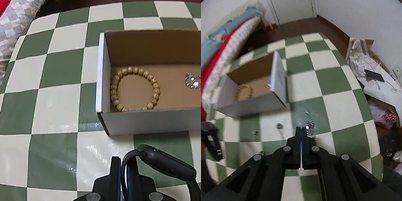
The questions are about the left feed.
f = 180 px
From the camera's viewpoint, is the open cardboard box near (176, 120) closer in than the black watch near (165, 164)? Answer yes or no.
No.
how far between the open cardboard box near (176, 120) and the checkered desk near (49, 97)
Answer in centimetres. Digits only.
19.7
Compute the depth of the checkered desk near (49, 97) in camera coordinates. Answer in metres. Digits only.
0.288
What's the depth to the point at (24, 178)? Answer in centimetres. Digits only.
22.9
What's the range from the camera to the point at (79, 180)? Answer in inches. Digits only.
8.5
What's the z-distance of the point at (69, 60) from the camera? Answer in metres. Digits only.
0.320
